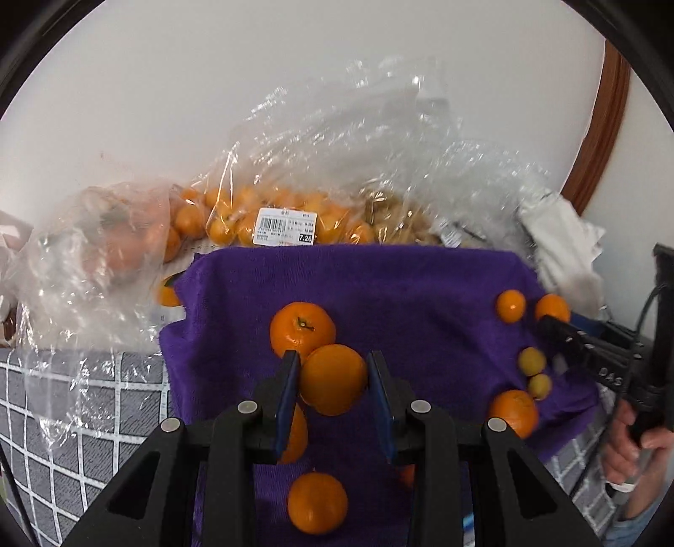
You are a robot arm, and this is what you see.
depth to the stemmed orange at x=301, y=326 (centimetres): 15.1
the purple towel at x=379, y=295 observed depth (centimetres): 21.9
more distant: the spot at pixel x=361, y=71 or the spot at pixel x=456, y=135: spot at pixel x=456, y=135
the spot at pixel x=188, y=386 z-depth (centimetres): 11.8
